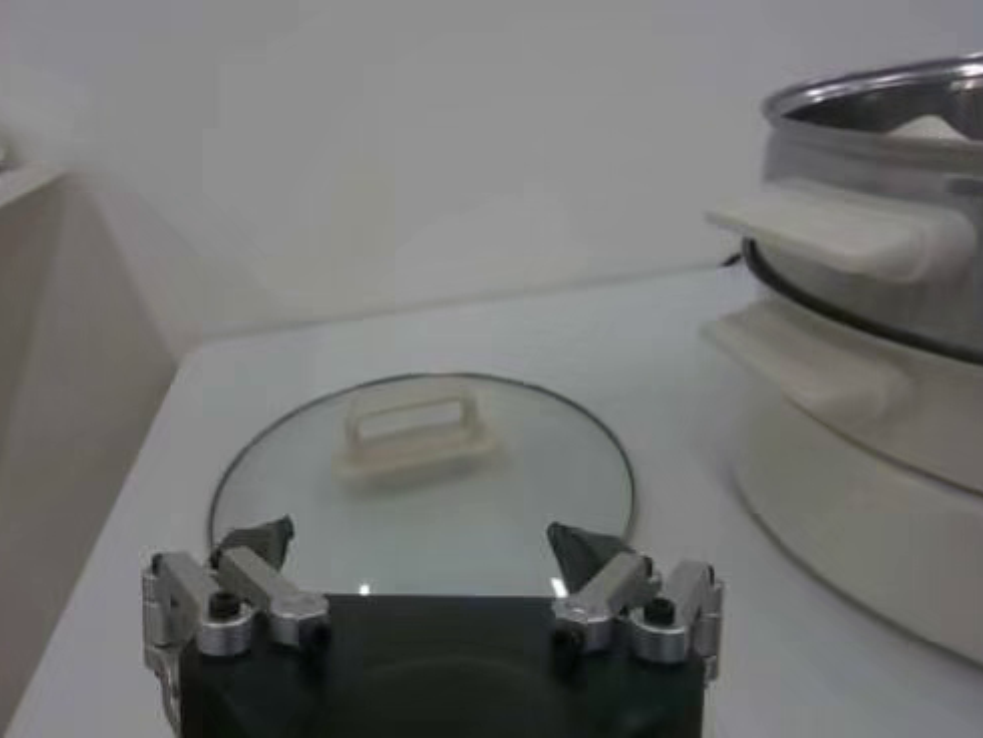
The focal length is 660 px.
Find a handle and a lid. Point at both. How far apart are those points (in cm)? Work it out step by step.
Handle: pixel (887, 239), depth ≈ 21.9 cm
Lid: pixel (420, 470), depth ≈ 46.0 cm
Difference in the image plane ≈ 18.6 cm
Depth difference = 46.0 - 21.9 = 24.1 cm
Distance = √(difference in the image plane² + depth difference²) = √(18.6² + 24.1²) = 30.4 cm
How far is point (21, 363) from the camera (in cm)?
71.2
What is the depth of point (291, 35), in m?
0.581
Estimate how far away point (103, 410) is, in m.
0.745
